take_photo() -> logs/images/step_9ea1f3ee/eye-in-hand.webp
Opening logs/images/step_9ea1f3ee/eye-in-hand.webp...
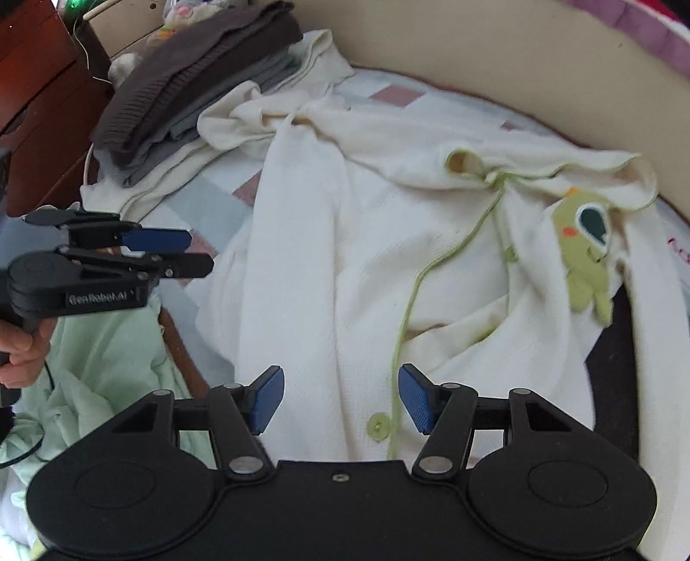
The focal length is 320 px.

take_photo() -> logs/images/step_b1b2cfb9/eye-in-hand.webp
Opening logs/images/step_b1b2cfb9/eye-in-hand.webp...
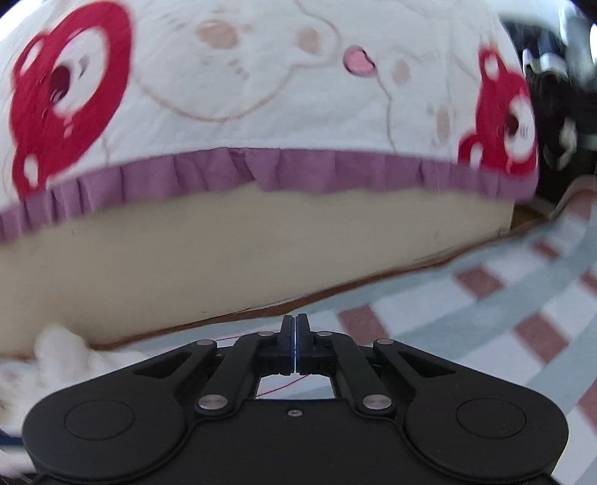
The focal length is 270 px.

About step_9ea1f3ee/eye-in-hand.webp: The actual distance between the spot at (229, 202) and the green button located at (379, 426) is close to 30.2 centimetres.
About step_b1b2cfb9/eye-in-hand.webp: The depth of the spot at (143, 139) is 27.1 centimetres.
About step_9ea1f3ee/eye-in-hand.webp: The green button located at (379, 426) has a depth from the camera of 20.6 centimetres.
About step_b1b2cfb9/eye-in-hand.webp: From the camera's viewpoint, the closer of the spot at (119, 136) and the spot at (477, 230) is the spot at (119, 136).
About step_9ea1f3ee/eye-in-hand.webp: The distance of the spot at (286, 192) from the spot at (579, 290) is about 28.5 centimetres.
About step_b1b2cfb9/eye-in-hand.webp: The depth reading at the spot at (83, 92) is 21.9 centimetres.
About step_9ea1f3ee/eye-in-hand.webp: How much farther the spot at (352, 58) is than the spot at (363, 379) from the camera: 27.3 centimetres.
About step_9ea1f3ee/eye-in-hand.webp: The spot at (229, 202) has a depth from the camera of 36.0 centimetres.
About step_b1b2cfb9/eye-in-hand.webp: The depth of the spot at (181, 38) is 21.3 centimetres.
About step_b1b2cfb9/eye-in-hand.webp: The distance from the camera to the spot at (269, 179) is 33.2 centimetres.
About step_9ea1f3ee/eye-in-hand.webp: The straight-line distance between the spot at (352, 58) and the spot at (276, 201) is 43.1 centimetres.
